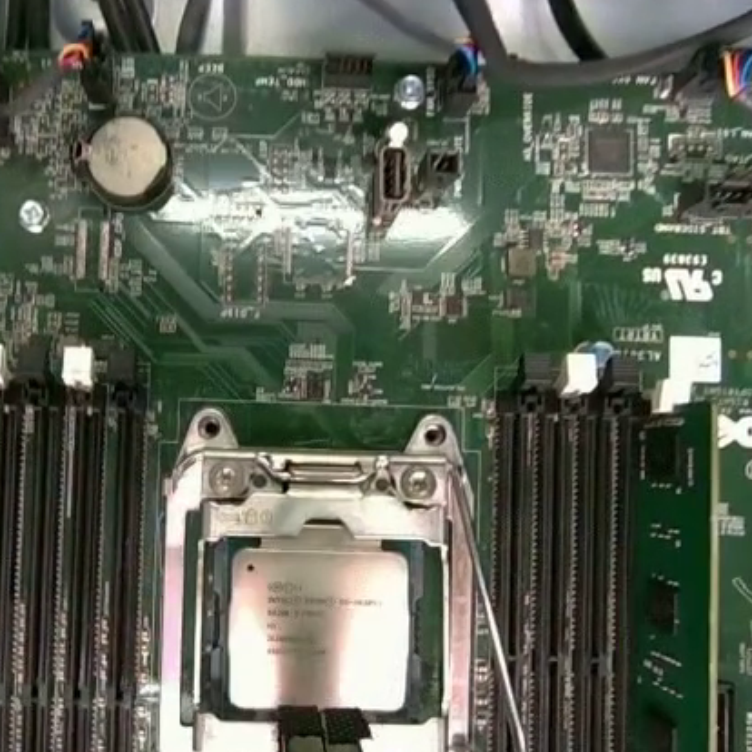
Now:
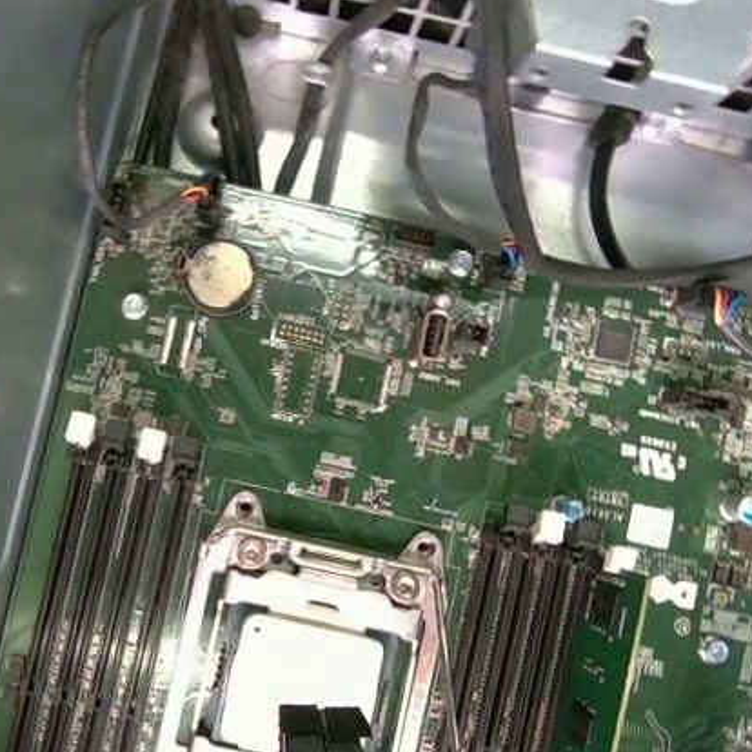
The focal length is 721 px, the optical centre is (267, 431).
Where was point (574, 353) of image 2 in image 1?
[565, 172]
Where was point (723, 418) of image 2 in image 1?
out of view
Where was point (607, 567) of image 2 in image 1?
[657, 408]
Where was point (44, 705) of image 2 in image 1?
[15, 710]
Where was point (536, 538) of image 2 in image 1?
[565, 390]
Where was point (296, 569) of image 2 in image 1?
[284, 487]
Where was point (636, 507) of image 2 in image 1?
[674, 340]
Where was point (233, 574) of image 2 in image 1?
[209, 508]
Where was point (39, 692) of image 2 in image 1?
[5, 696]
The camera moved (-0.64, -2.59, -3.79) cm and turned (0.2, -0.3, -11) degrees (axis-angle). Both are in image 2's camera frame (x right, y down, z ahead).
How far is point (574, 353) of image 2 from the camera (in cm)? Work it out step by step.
Match in image 1: (565, 172)
Lens distortion: small
Without the rotation = (565, 172) rotated by (-0.2, 0.3, 11) degrees = (613, 236)
Disparity in y = 236 - 353 = -117 px
Pixels from centre = 236 - 431 = -195 px
Depth = (focal length * move down - pixels from centre * move ahead) / disparity = (721 * (-2.59) - (-195) * (-3.79)) / (-117) = (-1867.39 - 739.05) / (-117) = -2606.44 / (-117) = 22.3 cm
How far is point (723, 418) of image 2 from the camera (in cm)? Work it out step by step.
Match in image 1: out of view, so can't triangulate
Depth ≈ 22.0 cm
